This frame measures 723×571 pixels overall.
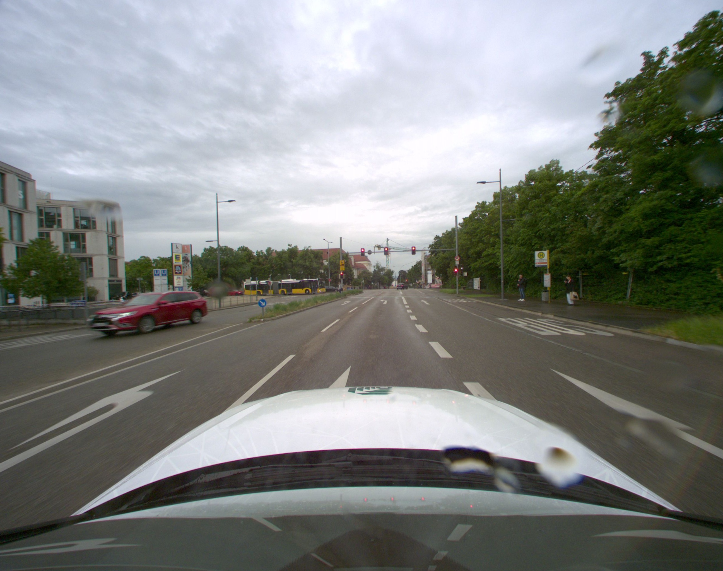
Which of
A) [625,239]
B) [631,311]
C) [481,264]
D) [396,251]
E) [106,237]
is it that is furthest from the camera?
[106,237]

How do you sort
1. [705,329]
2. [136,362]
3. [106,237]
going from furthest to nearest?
[106,237] → [705,329] → [136,362]

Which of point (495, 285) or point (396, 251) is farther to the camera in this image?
point (396, 251)

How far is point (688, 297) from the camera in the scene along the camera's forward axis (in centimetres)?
1134

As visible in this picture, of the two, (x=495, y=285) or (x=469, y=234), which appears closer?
(x=495, y=285)

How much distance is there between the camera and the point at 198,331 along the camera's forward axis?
1043 cm

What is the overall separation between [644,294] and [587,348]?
424 inches

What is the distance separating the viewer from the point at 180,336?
9369 millimetres

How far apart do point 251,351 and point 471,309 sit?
12.9 meters

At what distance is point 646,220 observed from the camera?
11839mm

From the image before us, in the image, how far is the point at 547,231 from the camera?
69.5 feet

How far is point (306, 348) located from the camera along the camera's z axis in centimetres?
632

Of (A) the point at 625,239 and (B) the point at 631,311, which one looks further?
(A) the point at 625,239

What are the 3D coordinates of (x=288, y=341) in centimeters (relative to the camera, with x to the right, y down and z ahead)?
(-216, 155, 744)

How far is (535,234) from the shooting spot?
74.6ft

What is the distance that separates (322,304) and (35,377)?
16.1 metres

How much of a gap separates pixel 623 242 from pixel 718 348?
1011cm

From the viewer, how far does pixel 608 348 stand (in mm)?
6320

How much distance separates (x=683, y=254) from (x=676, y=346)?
6613mm

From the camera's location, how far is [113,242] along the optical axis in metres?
49.8

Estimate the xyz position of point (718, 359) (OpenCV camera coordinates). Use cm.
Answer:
(697, 148, 536)

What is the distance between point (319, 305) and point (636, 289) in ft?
60.9

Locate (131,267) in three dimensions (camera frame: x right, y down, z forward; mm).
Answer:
(-66399, -4493, 76434)
